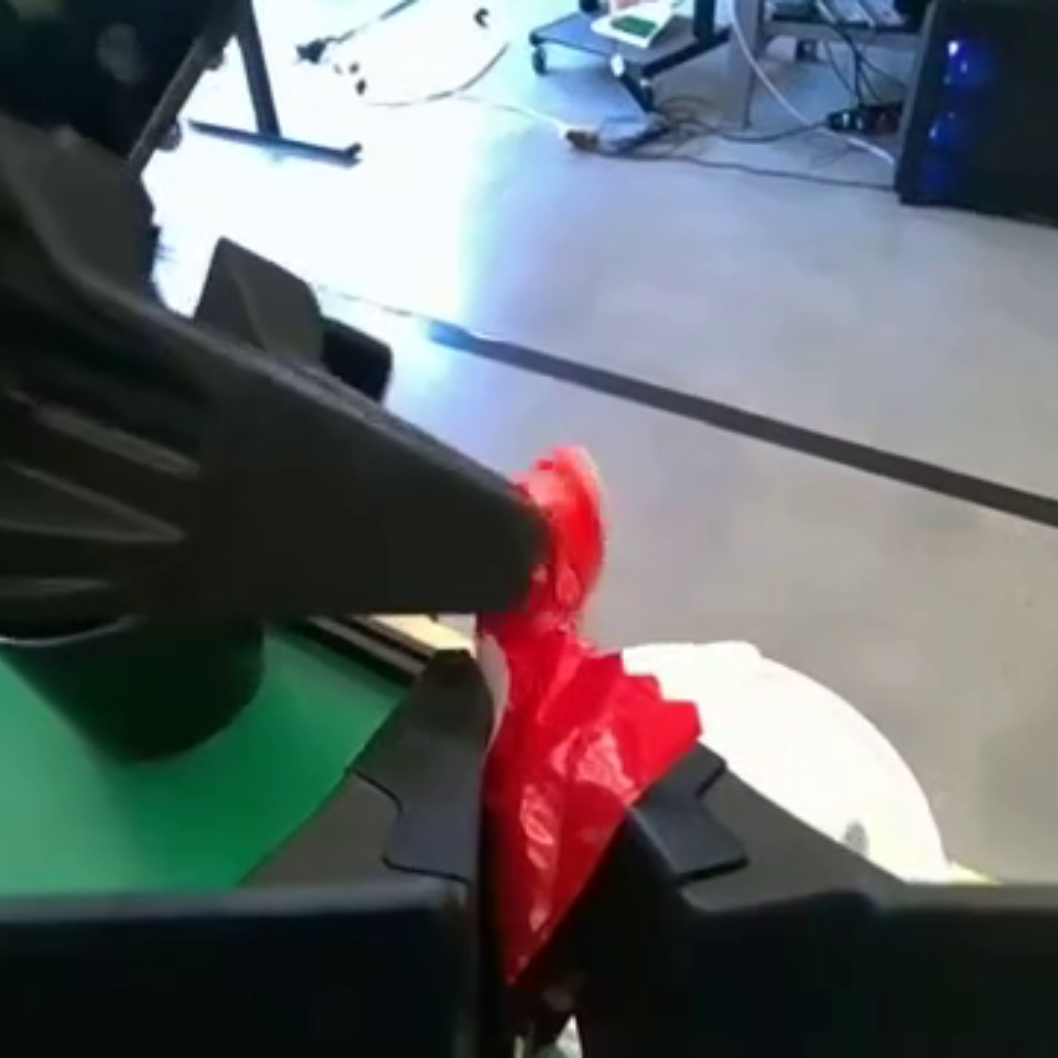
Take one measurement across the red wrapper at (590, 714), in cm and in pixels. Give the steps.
Actual size ~ 1.7 cm
Edges: (500, 718), (694, 711)
Size in the image = sqrt((694 - 500)**2 + (718 - 711)**2) = 194 px
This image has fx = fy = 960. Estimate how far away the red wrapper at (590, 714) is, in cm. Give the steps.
Distance = focal length * actual size / size in the image = 960 * 1.7 / 194 = 8.4 cm
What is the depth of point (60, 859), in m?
0.450
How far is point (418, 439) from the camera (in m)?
0.103
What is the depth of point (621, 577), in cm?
171.0
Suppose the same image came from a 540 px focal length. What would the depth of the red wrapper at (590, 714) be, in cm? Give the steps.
Distance = focal length * actual size / size in the image = 540 * 1.7 / 194 = 4.7 cm
